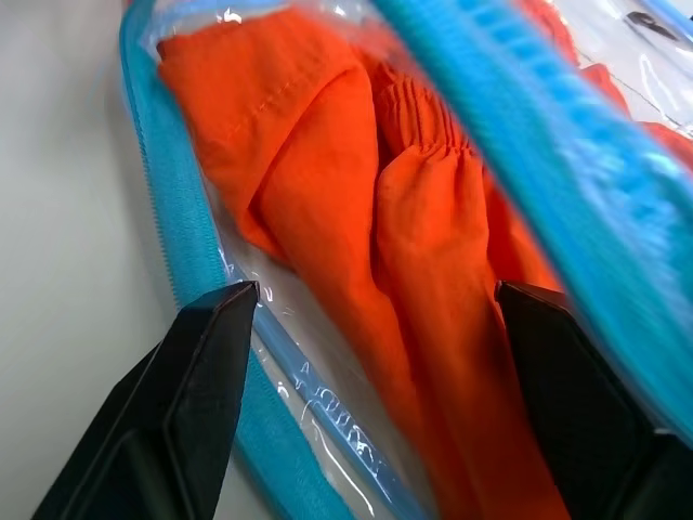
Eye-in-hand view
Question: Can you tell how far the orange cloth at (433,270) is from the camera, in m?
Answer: 0.094 m

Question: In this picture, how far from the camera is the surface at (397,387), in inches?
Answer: 3.6 in

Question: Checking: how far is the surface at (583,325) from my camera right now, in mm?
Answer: 73 mm

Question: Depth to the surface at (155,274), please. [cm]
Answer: 11.0 cm

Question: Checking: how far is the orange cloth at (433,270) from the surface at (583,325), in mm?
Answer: 31 mm

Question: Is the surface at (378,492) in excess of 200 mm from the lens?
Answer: No

